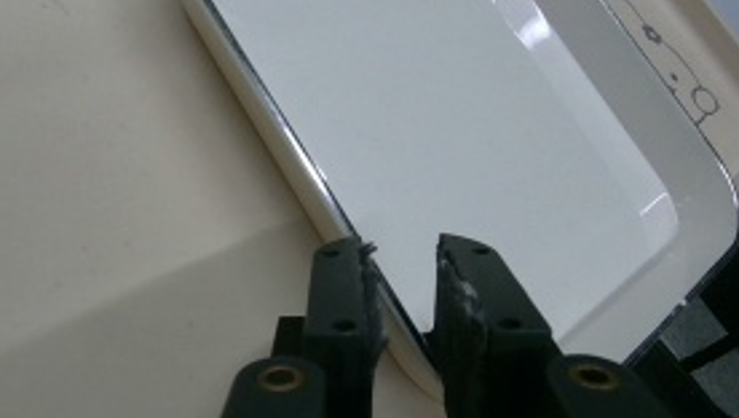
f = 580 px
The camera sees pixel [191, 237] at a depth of 12 cm.
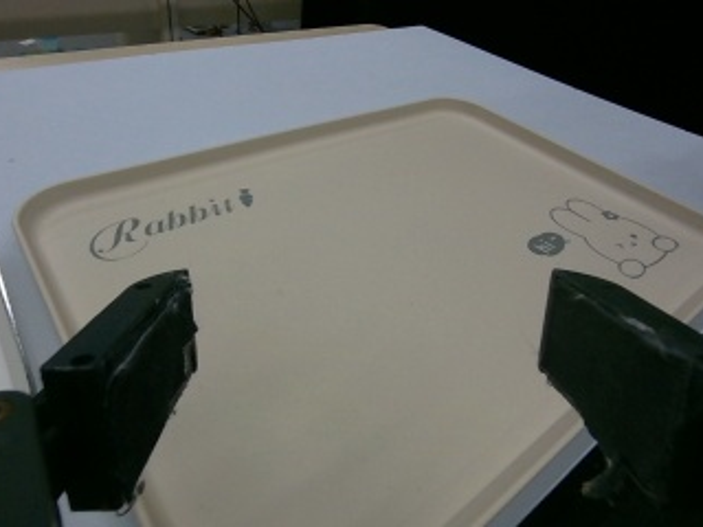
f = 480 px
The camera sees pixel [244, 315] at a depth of 23 cm.
